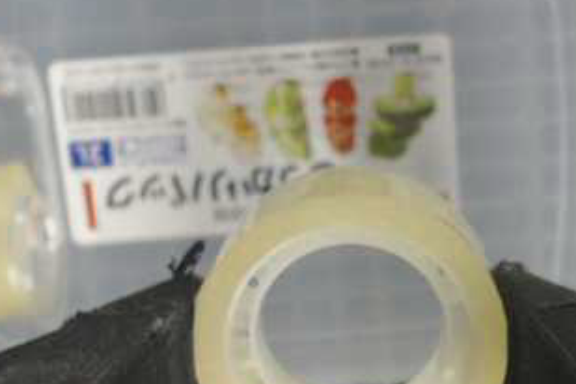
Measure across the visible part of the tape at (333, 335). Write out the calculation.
Physical size ≈ 4.1 cm
Edge pixels: (198, 381), (492, 283)
Apparent size = √((492 - 198)² + (381 - 283)²) = 310 px
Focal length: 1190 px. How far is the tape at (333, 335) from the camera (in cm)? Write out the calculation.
Distance from the camera = focal length × physical size / apparent size = 1190 × 4.1 / 310 = 15.7 cm
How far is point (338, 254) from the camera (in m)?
0.350
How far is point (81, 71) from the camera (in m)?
0.338
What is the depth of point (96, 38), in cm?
33.6
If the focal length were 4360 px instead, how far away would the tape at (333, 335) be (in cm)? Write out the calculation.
Distance from the camera = focal length × physical size / apparent size = 4360 × 4.1 / 310 = 57.7 cm
